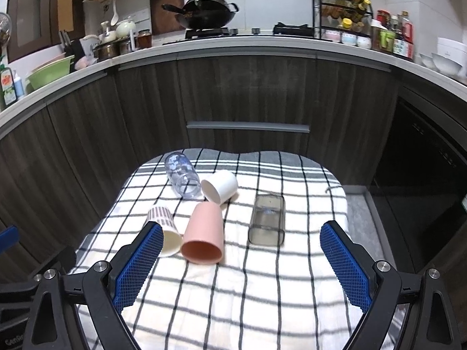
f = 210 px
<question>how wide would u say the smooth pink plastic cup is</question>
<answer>6.8 cm</answer>
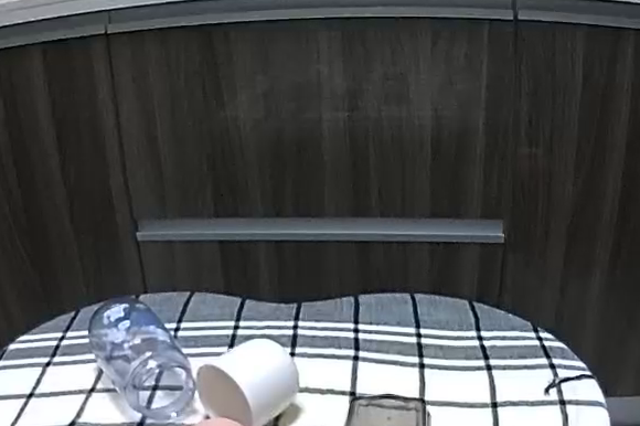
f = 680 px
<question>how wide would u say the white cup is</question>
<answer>8.8 cm</answer>
